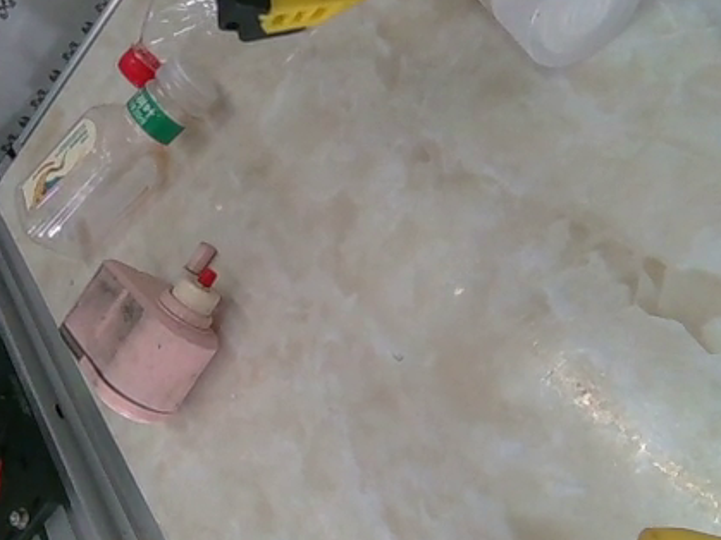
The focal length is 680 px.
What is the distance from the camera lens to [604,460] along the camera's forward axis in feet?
0.91

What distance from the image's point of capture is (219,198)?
44.3 cm

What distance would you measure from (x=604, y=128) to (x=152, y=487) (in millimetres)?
315

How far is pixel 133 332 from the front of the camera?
363mm

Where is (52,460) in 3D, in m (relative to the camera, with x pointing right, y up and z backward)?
(-0.217, -0.134, -0.451)

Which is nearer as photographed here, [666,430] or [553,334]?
[666,430]

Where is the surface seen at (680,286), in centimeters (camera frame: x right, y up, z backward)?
(12.8, -0.7, -28.5)

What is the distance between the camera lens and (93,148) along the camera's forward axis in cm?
43.8

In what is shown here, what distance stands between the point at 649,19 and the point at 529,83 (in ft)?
0.19

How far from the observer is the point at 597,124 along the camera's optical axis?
326 mm

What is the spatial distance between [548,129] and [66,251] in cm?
34.1

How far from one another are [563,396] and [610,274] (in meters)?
0.06

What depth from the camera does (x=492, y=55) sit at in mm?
367

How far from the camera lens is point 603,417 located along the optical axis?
11.14 inches

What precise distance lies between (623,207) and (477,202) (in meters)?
0.07

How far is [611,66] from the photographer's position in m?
0.33

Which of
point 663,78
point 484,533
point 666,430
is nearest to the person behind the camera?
point 666,430

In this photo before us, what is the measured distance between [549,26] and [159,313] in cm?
24.0

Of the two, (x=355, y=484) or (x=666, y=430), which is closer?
(x=666, y=430)

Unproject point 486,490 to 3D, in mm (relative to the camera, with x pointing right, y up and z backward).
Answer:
(54, -97, -296)

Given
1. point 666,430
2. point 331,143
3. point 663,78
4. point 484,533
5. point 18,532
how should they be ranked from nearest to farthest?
point 666,430 < point 484,533 < point 663,78 < point 331,143 < point 18,532

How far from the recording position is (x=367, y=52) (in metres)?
0.41
